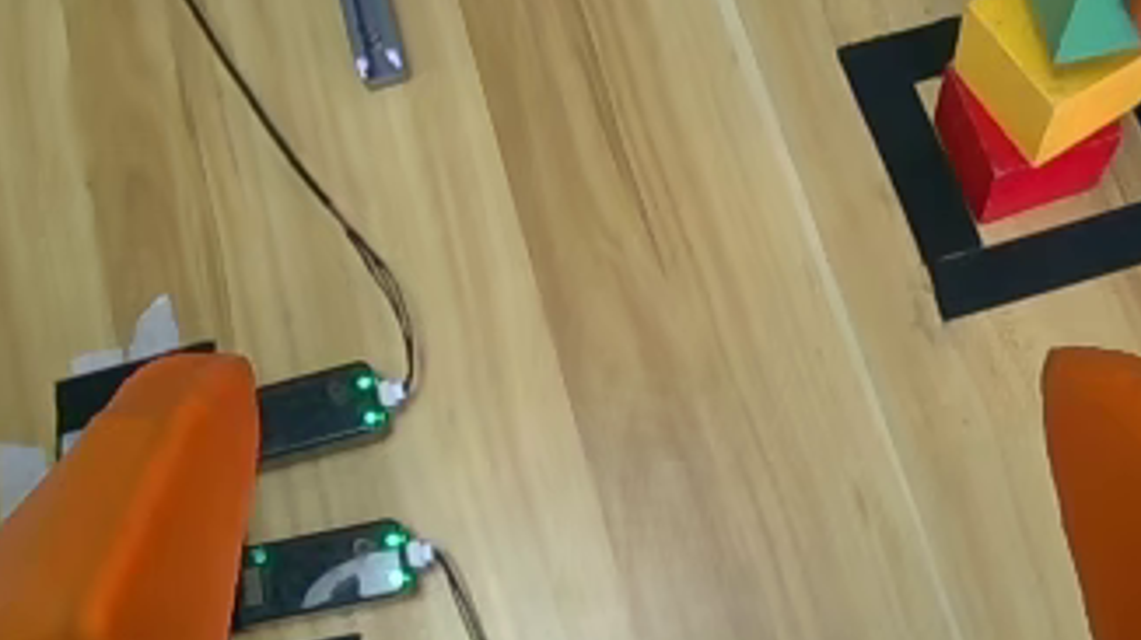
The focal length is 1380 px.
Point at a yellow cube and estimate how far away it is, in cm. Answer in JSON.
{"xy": [1044, 103], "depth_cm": 36.7}
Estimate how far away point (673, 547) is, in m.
0.417
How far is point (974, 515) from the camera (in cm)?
40.9
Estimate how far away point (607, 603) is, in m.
0.414
